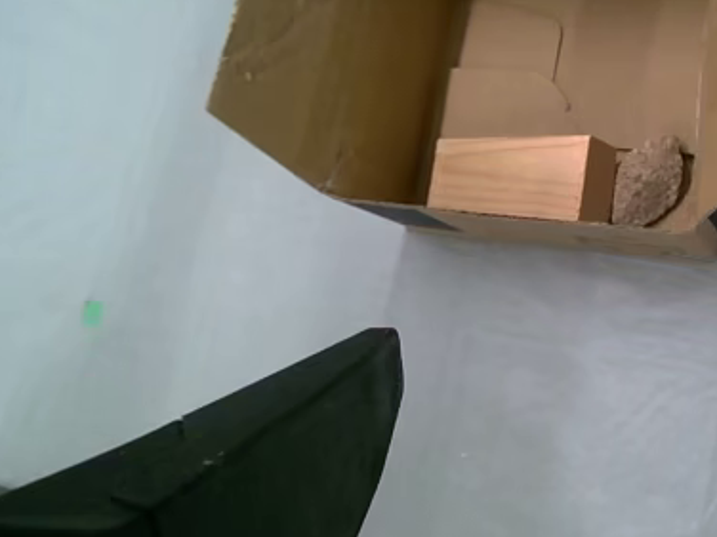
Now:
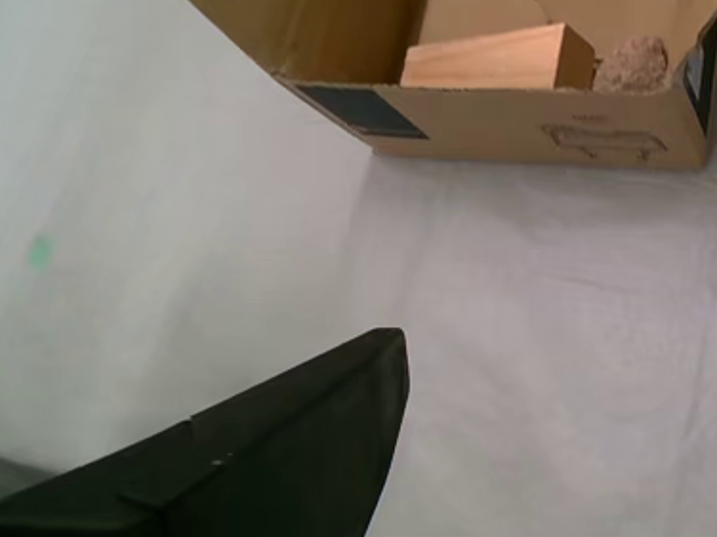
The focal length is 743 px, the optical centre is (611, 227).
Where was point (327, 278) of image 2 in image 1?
hidden
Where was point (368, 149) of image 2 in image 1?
[401, 228]
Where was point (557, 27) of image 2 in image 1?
[583, 138]
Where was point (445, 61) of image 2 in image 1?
[475, 159]
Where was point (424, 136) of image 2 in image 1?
[458, 230]
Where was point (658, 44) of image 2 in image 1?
[676, 144]
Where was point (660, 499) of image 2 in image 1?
out of view
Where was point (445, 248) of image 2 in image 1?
[481, 325]
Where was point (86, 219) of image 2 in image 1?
[134, 283]
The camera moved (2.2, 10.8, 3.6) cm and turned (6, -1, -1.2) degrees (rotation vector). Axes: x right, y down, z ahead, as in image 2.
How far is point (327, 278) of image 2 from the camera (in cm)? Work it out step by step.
In image 1: hidden, so can't triangulate
Estimated depth ≈ 49.0 cm
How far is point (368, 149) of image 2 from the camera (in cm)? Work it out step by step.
In image 1: (401, 228)
Lens distortion: small
Corrected for the turn = (401, 228) rotated by (-6, 1, 1.2) degrees = (413, 302)
Disparity in y = 302 - 149 = 153 px
Pixels from centre = 302 - 227 = 75 px
Depth = (focal length × move down - pixels from centre × move ahead) / disparity = (743 × 10.8 - 75 × 3.6) / 153 = (8024.4 - 270) / 153 = 7754.4 / 153 = 50.7 cm
